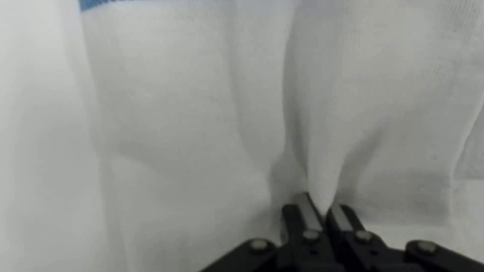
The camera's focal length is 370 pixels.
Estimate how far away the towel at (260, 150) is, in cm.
16.9
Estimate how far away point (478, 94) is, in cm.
15.9
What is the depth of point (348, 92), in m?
0.15
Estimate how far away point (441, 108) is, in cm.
16.0
